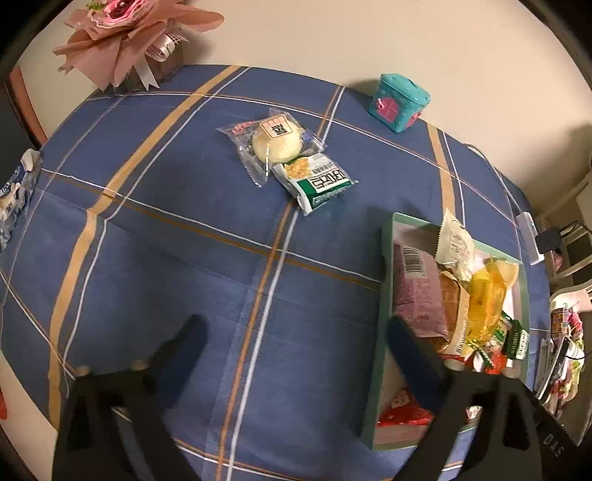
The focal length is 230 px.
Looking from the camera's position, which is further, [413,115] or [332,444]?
[413,115]

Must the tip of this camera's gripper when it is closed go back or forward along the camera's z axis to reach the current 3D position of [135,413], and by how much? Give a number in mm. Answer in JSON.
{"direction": "back", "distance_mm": 89}

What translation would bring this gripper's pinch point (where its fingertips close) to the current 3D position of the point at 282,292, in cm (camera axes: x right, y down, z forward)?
(-1.1, -0.1, 7.0)

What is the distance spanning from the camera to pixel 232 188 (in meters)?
0.233

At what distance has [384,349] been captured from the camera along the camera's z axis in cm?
17.1

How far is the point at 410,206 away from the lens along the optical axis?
0.261m

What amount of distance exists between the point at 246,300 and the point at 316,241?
88 mm

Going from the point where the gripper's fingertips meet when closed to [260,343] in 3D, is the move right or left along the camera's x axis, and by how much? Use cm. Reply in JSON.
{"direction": "left", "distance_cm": 3.0}

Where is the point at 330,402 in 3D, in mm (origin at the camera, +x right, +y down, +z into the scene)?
(31, 130, 168)

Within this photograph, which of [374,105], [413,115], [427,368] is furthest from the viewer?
[374,105]

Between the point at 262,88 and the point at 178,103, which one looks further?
the point at 262,88

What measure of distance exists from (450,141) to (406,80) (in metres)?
0.181

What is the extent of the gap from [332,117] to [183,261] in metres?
0.296

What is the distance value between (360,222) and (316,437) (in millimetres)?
221

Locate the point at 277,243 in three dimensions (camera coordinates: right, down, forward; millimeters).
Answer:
(-17, -10, 217)

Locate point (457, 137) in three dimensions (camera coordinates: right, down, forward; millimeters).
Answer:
(369, -267, 368)

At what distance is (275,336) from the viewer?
18.5 centimetres

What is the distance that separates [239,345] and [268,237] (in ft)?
0.340

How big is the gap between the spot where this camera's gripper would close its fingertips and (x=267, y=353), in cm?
7.2

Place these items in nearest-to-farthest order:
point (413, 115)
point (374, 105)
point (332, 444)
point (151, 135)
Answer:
1. point (332, 444)
2. point (151, 135)
3. point (413, 115)
4. point (374, 105)

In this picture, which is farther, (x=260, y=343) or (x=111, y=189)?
(x=111, y=189)

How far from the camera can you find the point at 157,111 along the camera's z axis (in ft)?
0.896

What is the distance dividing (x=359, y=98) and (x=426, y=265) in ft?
1.151

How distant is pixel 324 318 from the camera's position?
197 millimetres

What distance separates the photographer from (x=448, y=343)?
159 mm

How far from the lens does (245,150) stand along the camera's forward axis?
0.208 metres

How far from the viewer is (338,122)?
30.3cm
